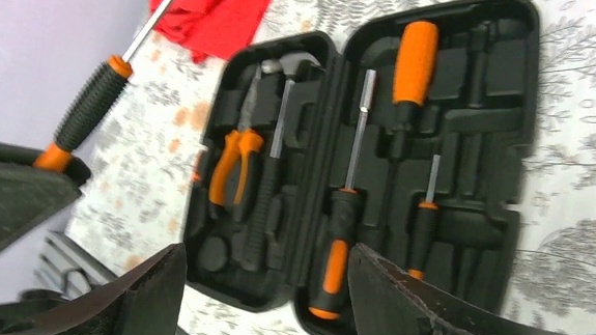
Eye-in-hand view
Q: Ranking the objects by how close they appear to the image's bottom edge, closest first, does the thin screwdriver @ (424, 230) rank above the thick screwdriver @ (102, 90)?
A: Yes
Q: Is this statement false or true: the thick screwdriver @ (102, 90) is not to the right of the thin screwdriver @ (424, 230)?
A: True
Q: Which half of the frame is the better place to drop a tool that must not touch the part of the moulded black case @ (477, 116), right or left?
A: Left
Q: Which of the thick screwdriver @ (102, 90) or the thin screwdriver @ (424, 230) could the wrist camera touch with a shorter straight move?
A: The thick screwdriver
Q: Suppose the thick screwdriver @ (102, 90) stays put and the thin screwdriver @ (424, 230) is blown away from it. Would the thin screwdriver @ (424, 230) drift to the right in the photo?
A: Yes
Q: Which of the thick screwdriver @ (102, 90) or the thin screwdriver @ (424, 230) could a straight wire from the camera reach only using the longer length?
A: The thin screwdriver
